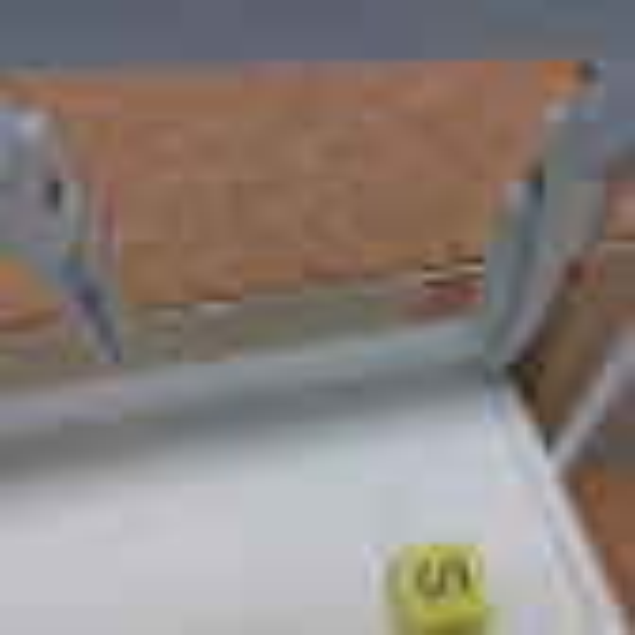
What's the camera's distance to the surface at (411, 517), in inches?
About 15.4 inches.
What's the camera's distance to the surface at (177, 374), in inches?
About 15.5 inches.
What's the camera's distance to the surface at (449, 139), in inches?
About 15.7 inches.
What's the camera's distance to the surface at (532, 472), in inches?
About 16.4 inches.
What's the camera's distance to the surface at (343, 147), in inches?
About 15.3 inches.
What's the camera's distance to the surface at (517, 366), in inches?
About 18.4 inches.
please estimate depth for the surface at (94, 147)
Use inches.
About 14.7 inches.
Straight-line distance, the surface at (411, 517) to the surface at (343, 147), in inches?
About 7.3 inches.
